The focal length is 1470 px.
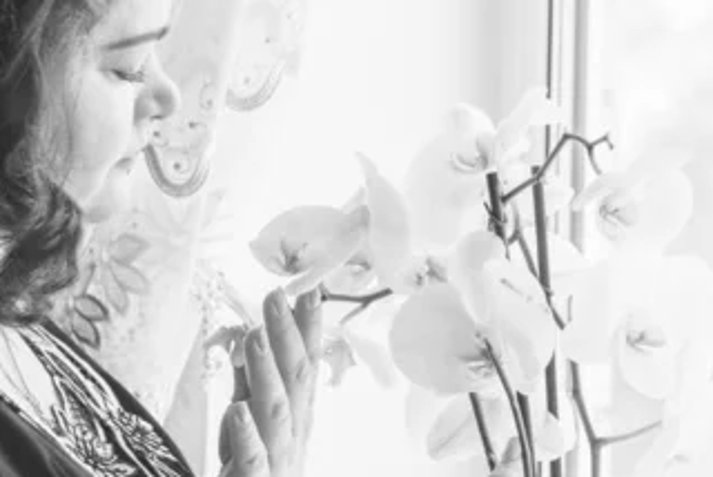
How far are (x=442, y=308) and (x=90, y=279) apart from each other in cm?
69

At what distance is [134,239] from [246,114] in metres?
0.17

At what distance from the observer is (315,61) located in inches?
64.5

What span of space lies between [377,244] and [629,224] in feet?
0.52

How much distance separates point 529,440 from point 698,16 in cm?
65

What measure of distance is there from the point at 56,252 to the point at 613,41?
0.75 m

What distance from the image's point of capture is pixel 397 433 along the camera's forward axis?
5.47ft

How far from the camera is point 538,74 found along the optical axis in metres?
1.60

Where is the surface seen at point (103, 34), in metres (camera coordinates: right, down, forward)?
(-0.16, -0.13, 0.95)

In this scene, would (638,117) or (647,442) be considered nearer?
(647,442)

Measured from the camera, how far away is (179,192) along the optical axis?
1.46 meters

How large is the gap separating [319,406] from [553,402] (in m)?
0.69

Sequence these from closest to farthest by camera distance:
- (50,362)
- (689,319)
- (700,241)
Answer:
1. (689,319)
2. (50,362)
3. (700,241)

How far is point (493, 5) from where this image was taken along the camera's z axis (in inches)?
64.4

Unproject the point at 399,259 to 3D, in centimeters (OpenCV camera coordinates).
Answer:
(3, 1, 94)

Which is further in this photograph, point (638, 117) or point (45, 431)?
point (638, 117)

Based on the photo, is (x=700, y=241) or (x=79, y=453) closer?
(x=79, y=453)

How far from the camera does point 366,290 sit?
104cm

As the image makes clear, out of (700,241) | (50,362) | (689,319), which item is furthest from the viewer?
(700,241)

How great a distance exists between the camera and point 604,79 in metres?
1.55

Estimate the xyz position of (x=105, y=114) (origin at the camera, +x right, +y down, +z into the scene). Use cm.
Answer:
(-16, -8, 96)

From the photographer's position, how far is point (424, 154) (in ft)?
3.09

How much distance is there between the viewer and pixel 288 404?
3.85 feet
